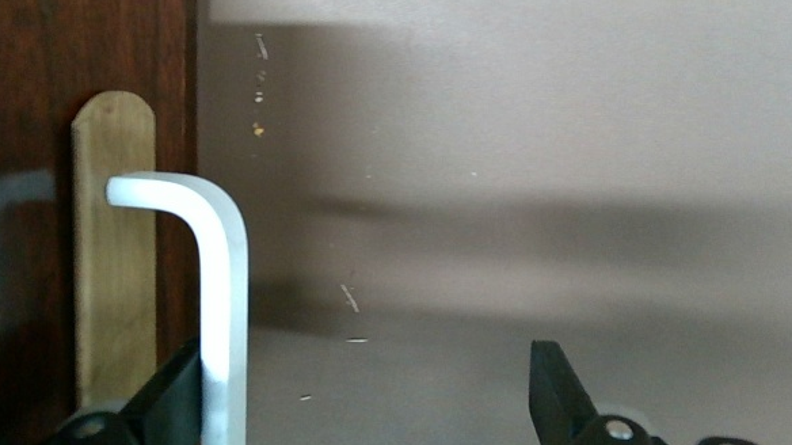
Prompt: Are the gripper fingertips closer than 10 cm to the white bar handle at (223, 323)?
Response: yep

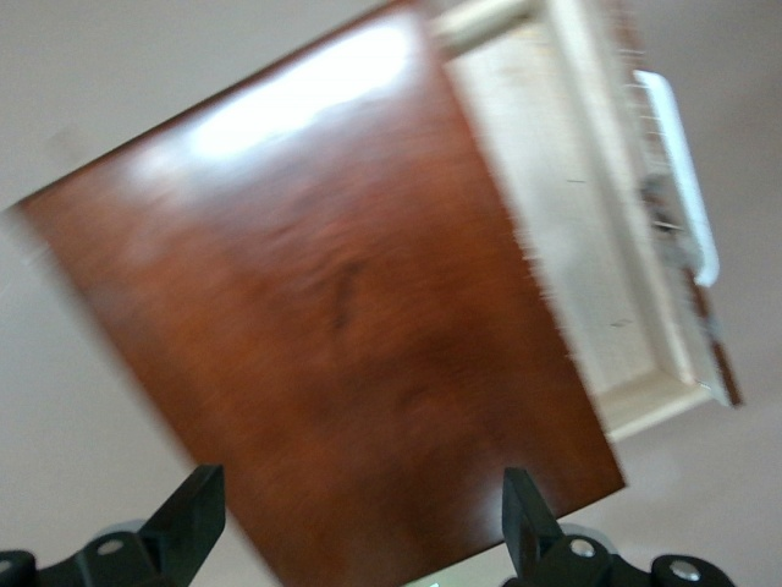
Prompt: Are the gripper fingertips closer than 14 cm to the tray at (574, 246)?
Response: nope

